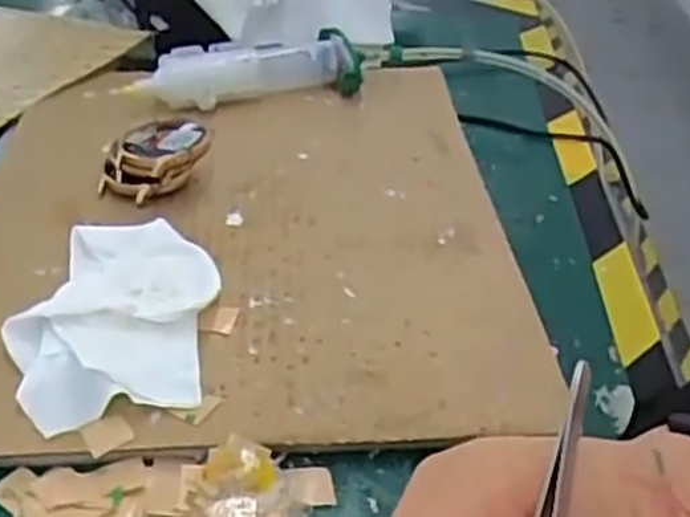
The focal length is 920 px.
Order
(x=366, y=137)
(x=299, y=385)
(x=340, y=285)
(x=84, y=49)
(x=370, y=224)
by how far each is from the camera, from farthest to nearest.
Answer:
(x=84, y=49) > (x=366, y=137) > (x=370, y=224) > (x=340, y=285) > (x=299, y=385)

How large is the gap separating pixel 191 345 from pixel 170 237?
7.0 centimetres

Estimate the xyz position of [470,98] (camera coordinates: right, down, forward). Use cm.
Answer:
(8.1, -10.3, 58.9)

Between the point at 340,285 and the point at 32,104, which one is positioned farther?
the point at 32,104

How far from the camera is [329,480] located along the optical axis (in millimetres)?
325

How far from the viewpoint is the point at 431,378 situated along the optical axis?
0.360 m

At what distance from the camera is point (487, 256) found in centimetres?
42.9

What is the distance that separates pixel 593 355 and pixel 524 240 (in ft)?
0.290

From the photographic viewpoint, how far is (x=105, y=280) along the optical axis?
388 mm

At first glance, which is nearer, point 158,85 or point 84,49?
point 158,85

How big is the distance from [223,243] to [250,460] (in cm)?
15.2

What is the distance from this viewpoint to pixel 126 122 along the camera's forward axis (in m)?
0.527

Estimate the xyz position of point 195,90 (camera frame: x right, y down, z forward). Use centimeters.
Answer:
(-8.6, -9.7, 53.6)

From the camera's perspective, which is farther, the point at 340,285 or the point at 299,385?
the point at 340,285

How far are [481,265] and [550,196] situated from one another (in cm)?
9.4

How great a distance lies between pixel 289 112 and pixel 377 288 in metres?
0.181

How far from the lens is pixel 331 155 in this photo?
0.501 metres

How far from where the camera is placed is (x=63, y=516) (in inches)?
12.11

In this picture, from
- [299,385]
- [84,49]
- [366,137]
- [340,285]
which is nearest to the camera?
[299,385]

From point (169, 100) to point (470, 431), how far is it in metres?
0.292

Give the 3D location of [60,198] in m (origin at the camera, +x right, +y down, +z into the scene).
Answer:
(-0.143, -0.030, 0.467)

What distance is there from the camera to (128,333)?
36.5 centimetres

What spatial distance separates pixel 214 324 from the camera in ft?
1.243
